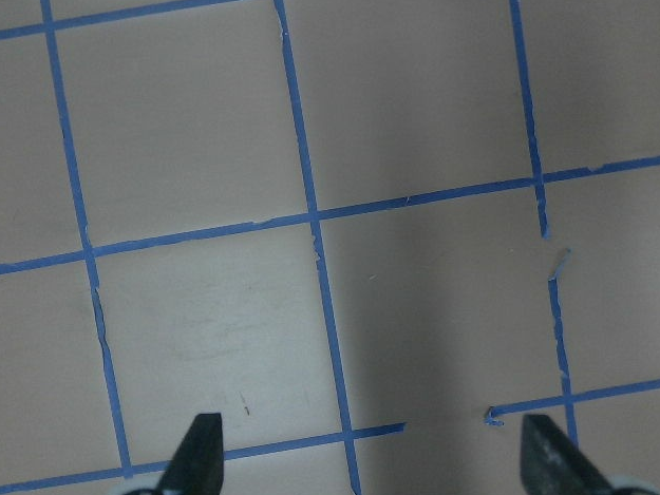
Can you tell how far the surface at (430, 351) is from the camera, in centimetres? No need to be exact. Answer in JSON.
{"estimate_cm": 53}

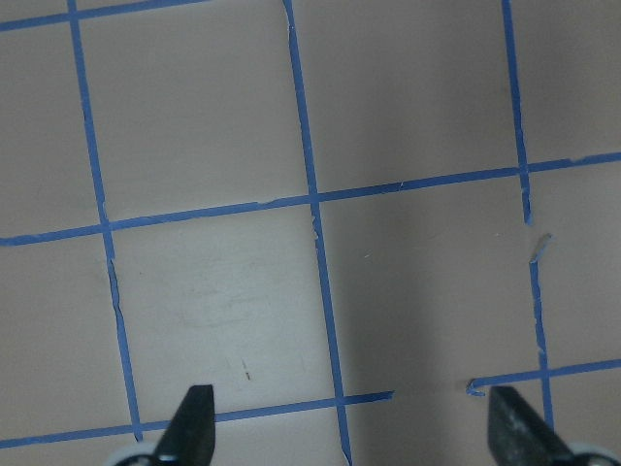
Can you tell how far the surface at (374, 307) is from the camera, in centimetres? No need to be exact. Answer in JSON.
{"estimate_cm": 52}

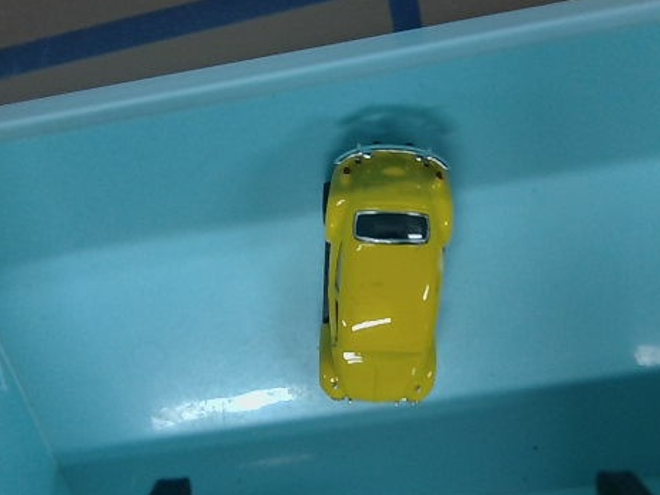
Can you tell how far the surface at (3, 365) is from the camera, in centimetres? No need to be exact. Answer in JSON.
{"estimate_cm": 29}

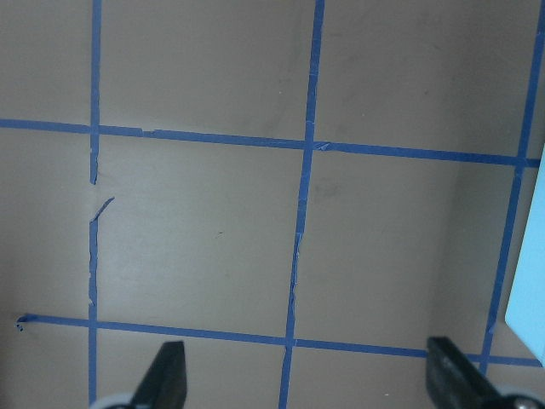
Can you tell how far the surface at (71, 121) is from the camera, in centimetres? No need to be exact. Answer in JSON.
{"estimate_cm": 46}

